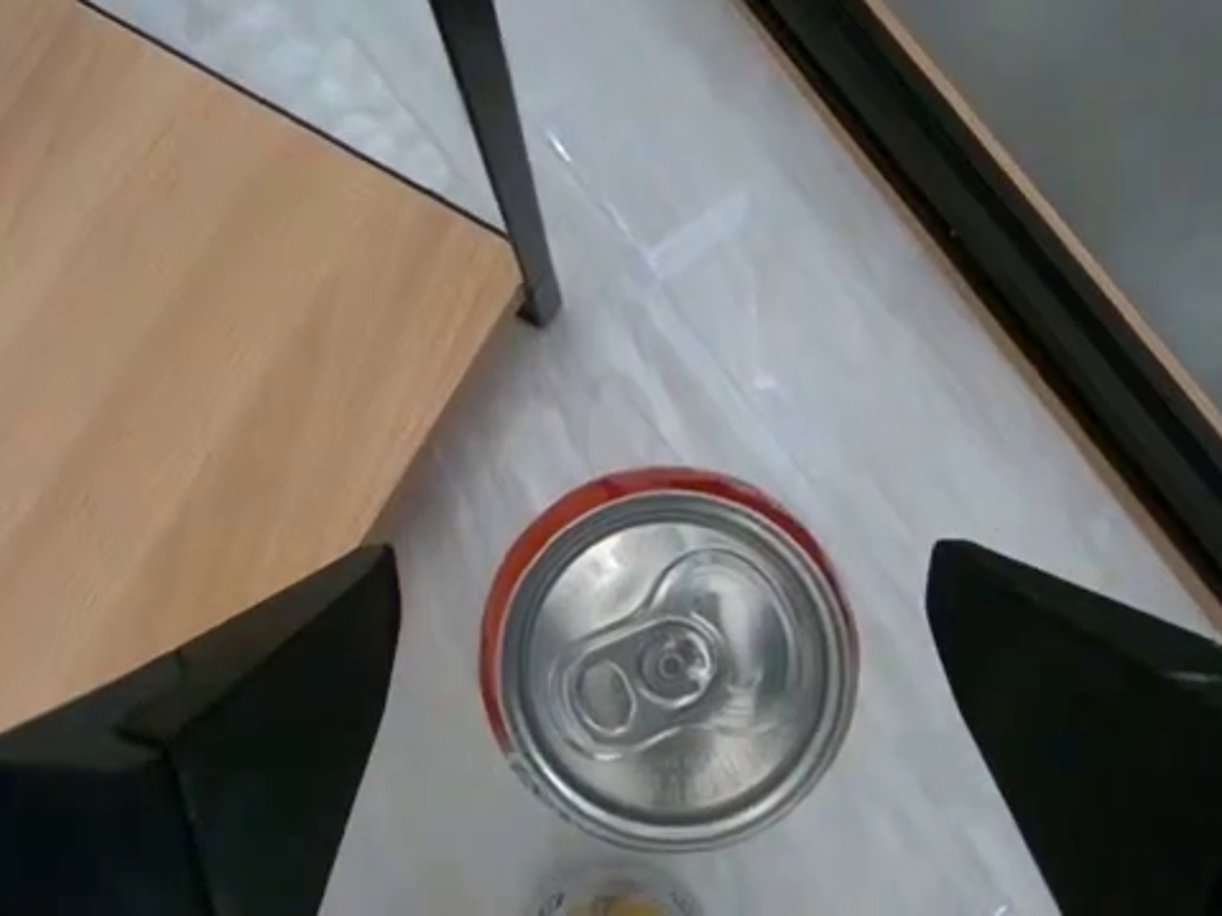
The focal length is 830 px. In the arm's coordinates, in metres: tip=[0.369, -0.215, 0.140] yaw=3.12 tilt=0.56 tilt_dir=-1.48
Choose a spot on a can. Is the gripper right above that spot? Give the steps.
Can: at (672, 651)
Spot straight below the gripper: (665, 602)
Gap right in the image ~ 0.001 m
Gap up in the image ~ -0.007 m
Image right, in the arm's axes = (cos(yaw), sin(yaw)) = (cos(3.12), sin(3.12)) = (-1.000, 0.022)
Image up, in the arm's axes = (-sin(yaw), cos(yaw)) = (-0.022, -1.000)
Move = gap right * image right + gap up * image up = 0.001 * (-1.000, 0.022) + (-0.007) * (-0.022, -1.000) = (-0.001, 0.007) m
New position = tip + move = (0.369, -0.215) + (-0.001, 0.007) = (0.368, -0.208) m
Distance to move = sqrt((-0.001)**2 + 0.007**2) = 0.007 m
Lined up (within 0.02 m)? 0.007 < 0.02, so yes
